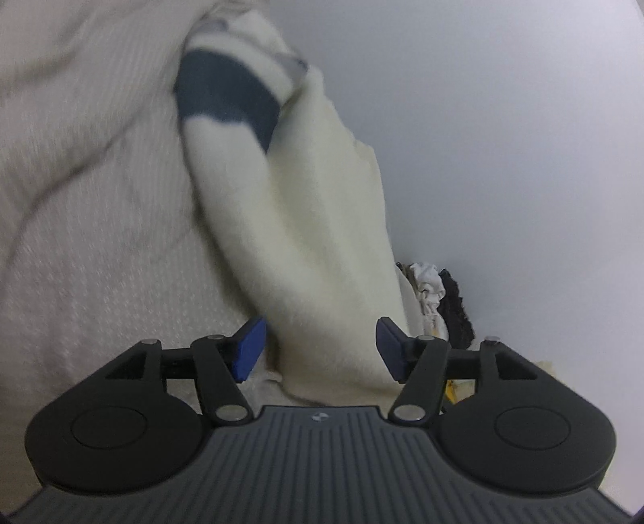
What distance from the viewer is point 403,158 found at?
118.0cm

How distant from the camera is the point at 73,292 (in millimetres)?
105

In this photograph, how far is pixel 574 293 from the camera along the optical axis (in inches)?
48.21

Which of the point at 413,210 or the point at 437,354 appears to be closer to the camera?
the point at 437,354

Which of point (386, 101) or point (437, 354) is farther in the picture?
point (386, 101)

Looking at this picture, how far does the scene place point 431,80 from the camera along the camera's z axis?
40.05 inches

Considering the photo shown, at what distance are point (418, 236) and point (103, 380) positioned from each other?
4.392ft

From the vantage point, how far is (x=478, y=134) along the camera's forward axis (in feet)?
3.498

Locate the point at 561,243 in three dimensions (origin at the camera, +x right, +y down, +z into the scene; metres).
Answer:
(1.153, -0.065, 1.149)

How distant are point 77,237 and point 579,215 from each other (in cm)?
166.5

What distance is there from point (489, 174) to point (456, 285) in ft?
1.705

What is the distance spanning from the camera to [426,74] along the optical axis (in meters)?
1.012

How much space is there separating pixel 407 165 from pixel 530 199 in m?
0.595

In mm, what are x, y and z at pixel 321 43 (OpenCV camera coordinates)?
(-18, -886, 1034)

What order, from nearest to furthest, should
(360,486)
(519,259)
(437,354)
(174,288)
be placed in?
(360,486) → (437,354) → (174,288) → (519,259)

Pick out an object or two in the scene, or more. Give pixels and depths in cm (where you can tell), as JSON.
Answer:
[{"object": "cream fleece garment", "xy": [306, 242]}, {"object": "white wall", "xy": [523, 141], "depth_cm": 102.3}]

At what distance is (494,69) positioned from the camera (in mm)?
927

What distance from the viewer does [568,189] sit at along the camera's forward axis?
1039mm
